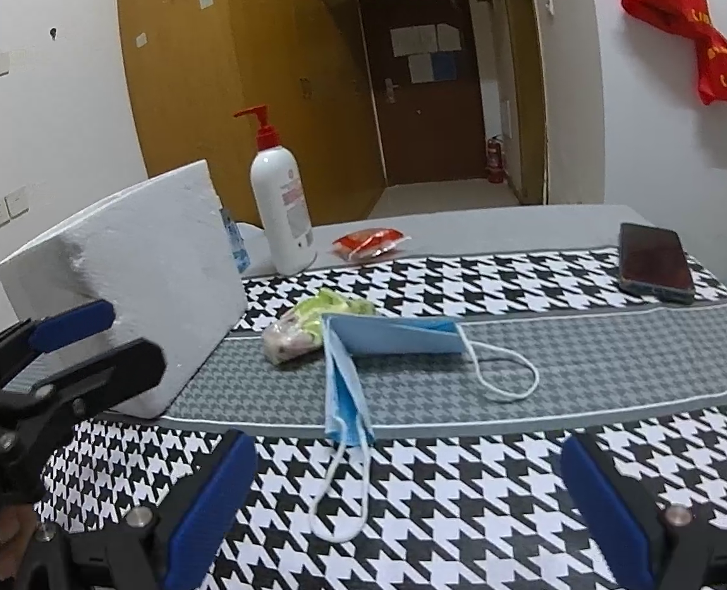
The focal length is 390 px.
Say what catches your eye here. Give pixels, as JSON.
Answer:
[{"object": "green snack bag", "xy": [312, 321]}]

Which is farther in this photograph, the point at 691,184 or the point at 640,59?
the point at 691,184

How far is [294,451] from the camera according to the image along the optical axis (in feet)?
0.716

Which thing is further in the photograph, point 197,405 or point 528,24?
point 528,24

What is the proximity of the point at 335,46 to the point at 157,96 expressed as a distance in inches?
62.33

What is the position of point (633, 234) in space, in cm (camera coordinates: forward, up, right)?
(35.9, 7.5, 30.2)

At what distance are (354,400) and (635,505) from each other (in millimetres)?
168

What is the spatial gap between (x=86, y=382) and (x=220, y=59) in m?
1.571

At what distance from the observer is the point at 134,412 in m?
0.268

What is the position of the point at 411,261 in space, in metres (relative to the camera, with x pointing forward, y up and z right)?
(0.414, 0.036, 0.052)

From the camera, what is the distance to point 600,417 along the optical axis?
0.186m

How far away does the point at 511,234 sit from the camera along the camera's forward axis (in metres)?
0.436

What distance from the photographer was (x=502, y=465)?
0.179m

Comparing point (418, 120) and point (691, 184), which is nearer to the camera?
point (691, 184)

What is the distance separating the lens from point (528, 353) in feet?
0.824

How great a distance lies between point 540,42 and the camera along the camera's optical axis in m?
1.511

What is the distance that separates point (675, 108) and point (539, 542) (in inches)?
56.98

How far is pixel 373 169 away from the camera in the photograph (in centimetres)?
344.6
